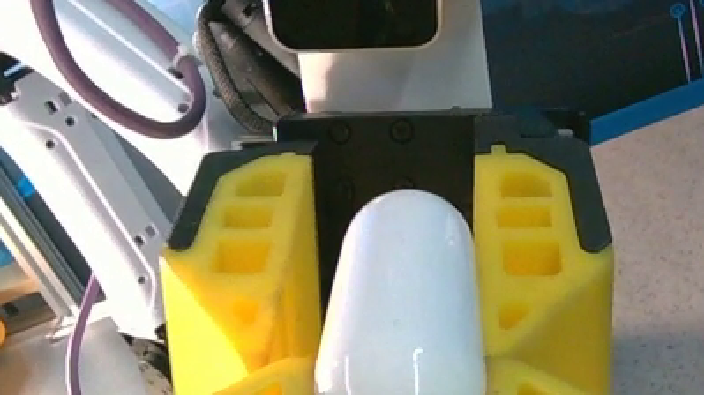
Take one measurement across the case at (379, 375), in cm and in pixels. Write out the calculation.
True size ≈ 2.0 cm
Edges: (314, 375), (486, 375)
Apparent size = 486 - 314 = 172 px
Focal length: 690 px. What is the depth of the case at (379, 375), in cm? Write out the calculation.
Depth = focal length · true size / apparent size = 690 · 2.0 / 172 = 8.0 cm
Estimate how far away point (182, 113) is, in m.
0.33
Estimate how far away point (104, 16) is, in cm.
33.4
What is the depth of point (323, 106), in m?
0.19
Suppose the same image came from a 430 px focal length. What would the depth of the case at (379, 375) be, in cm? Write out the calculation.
Depth = focal length · true size / apparent size = 430 · 2.0 / 172 = 5.0 cm
